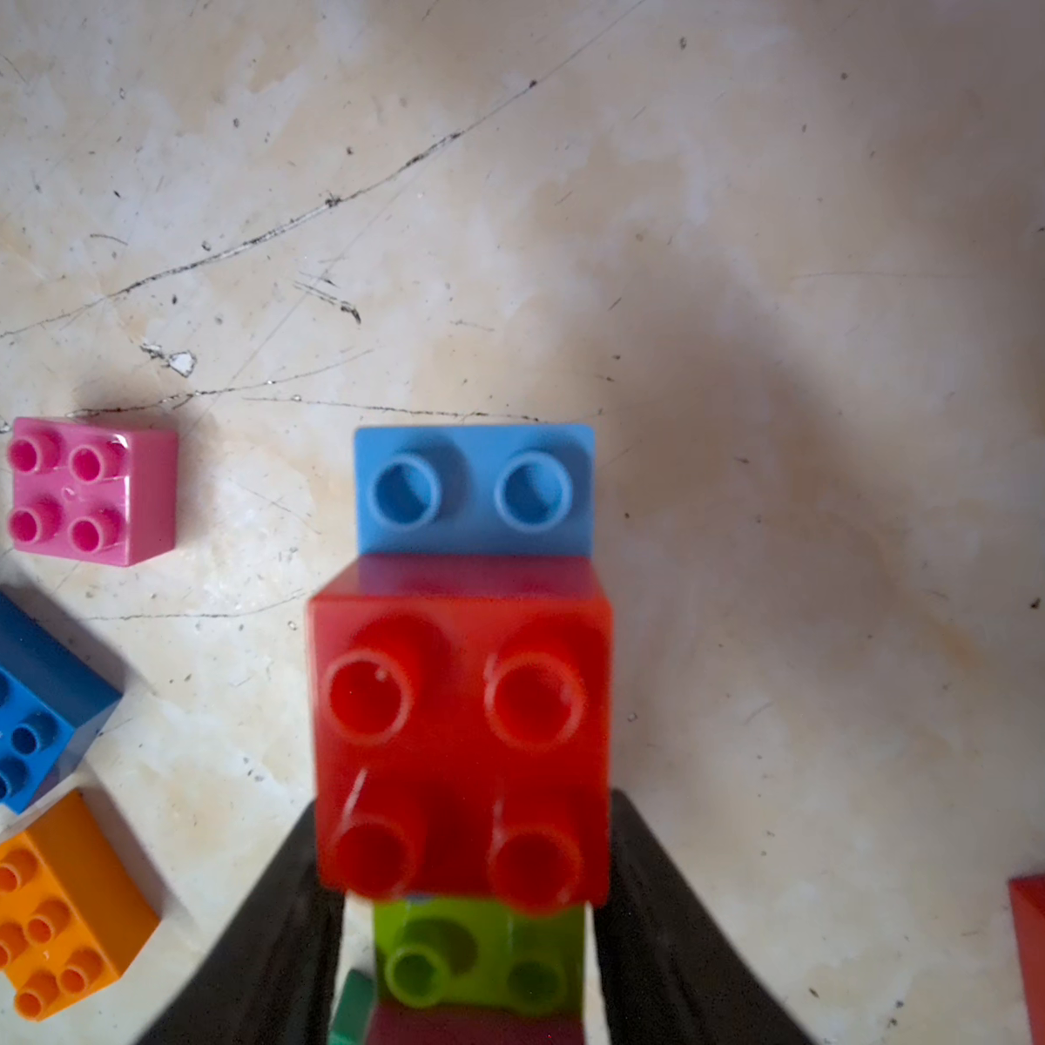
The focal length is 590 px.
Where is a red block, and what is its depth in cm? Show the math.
Pixel: (456, 647)
Edge pixels: (313, 733), (608, 735)
Size in the image = sqrt((608 - 313)^2 + (735 - 733)^2) = 295 px
Real size ≈ 3.2 cm
Depth = focal length * real size / size in the image = 590 * 3.2 / 295 = 6.4 cm
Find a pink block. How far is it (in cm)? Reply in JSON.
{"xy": [91, 476], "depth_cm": 14.3}
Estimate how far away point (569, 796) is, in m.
0.064
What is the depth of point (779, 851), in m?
0.160
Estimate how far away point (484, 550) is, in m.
0.076
